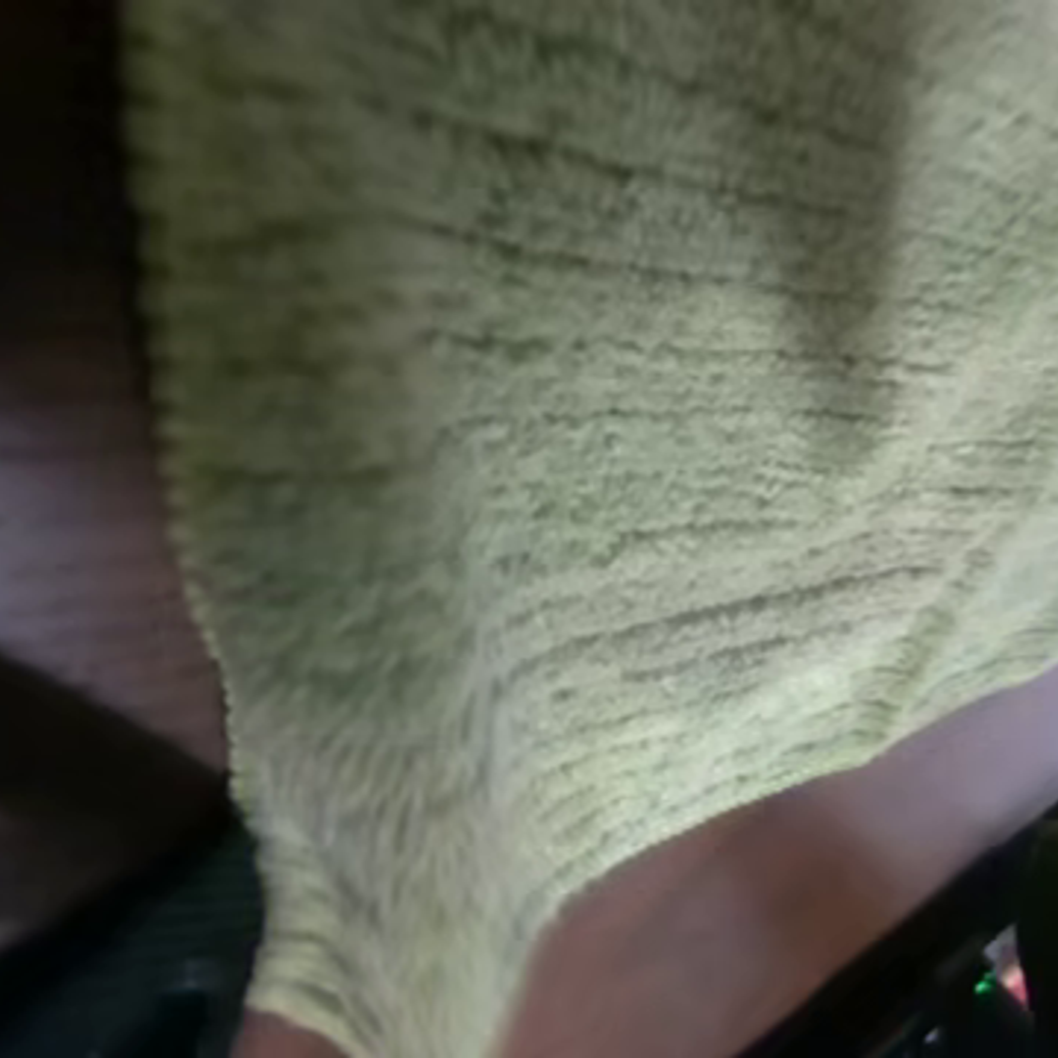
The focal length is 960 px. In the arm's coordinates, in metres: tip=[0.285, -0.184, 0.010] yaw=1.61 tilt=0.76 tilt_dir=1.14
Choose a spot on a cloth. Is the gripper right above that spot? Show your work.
Cloth: at (733, 327)
Spot straight below the gripper: (498, 731)
Error right in the picture ≈ 0.034 m
Error up in the picture ≈ 0.038 m
Picture right, in the arm's axes = (cos(yaw), sin(yaw)) = (cos(1.61), sin(1.61)) = (-0.039, 0.999)
Picture up, in the arm's axes = (-sin(yaw), cos(yaw)) = (-0.999, -0.039)
Move = error right × picture right + error up × picture up = 0.034 × (-0.039, 0.999) + 0.038 × (-0.999, -0.039) = (-0.039, 0.032) m
Goal = tip + move = (0.285, -0.184) + (-0.039, 0.032) = (0.246, -0.152) m
Length of the move = √((-0.039)² + 0.032²) = 0.050 m
Lined up (within 0.02 m)? 0.050 ≥ 0.02, so no
